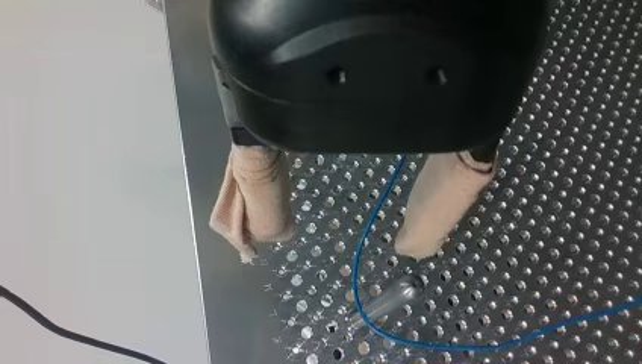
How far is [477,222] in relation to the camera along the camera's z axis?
40.0cm

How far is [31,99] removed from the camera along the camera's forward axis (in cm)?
39.8

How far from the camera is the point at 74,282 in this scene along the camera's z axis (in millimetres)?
347

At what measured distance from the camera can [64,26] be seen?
0.43 metres

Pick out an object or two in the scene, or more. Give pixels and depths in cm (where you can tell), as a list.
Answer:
- thin metal post [389, 298]: 23.6 cm
- blue cable [371, 220]

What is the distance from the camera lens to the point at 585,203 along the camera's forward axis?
0.42 meters

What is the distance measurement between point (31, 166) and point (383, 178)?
292mm

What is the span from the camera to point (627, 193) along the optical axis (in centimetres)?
42.5

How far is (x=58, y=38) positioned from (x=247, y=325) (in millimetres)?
314

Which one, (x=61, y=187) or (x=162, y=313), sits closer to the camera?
(x=162, y=313)

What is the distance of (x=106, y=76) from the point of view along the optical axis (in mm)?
414

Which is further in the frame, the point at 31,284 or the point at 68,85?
the point at 68,85

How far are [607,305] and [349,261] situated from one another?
22.0cm

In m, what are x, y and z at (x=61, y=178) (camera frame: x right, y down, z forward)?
(-0.215, -0.015, 0.375)

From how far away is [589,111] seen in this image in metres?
0.45

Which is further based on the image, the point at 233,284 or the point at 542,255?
the point at 542,255

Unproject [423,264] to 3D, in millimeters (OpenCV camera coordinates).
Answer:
(80, 56, 379)
